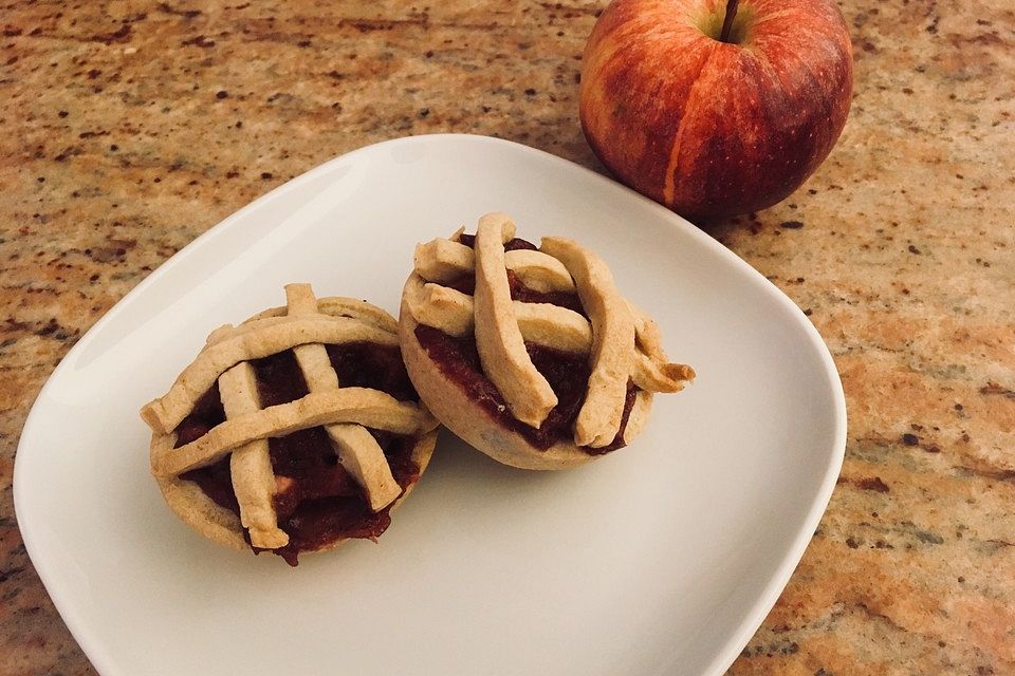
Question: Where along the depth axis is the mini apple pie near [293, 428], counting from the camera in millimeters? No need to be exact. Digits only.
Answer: 329

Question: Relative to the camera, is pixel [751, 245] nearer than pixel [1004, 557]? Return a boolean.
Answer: false

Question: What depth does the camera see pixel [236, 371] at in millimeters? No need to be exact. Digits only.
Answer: 337

